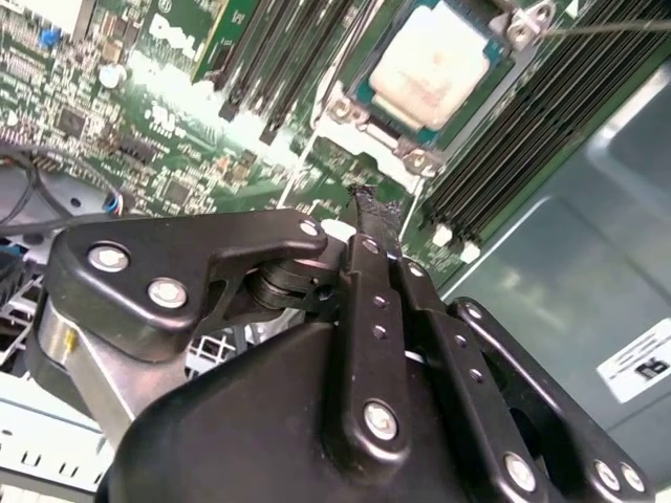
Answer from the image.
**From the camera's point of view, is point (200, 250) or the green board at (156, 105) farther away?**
green board at (156, 105)

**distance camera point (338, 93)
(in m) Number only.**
0.193

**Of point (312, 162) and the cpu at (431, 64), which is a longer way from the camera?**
point (312, 162)

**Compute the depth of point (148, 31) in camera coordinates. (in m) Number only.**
0.181

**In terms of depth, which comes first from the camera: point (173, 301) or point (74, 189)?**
point (173, 301)

